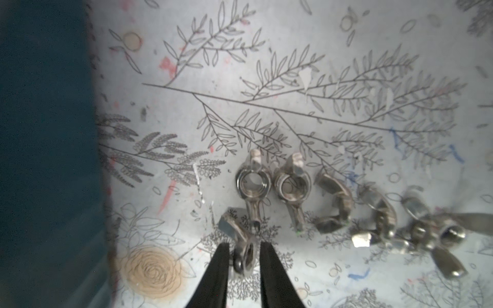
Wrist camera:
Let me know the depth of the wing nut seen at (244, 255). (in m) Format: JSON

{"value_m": 0.093}

